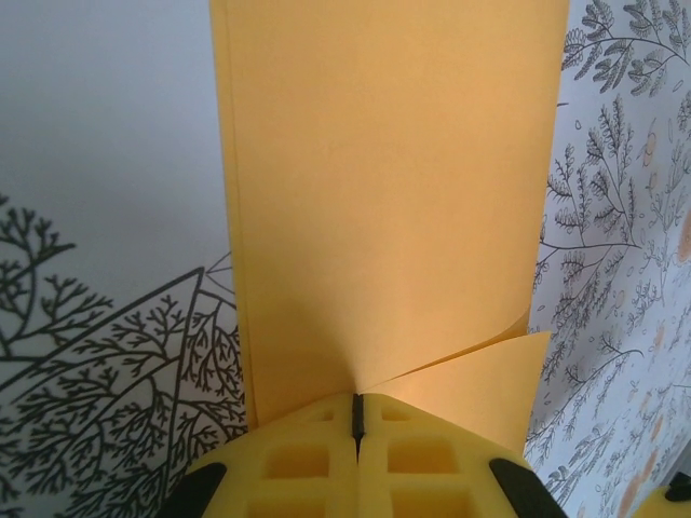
**Question:** How far away from the viewer does point 460,164 sit?
**Answer:** 0.099 metres

**Question:** Let me know the depth of point 274,196.
**Answer:** 0.071 metres

**Question:** Does the paper at 389,194 fall at a range of less than 0.04 metres from the camera? (yes/no)
**Answer:** No

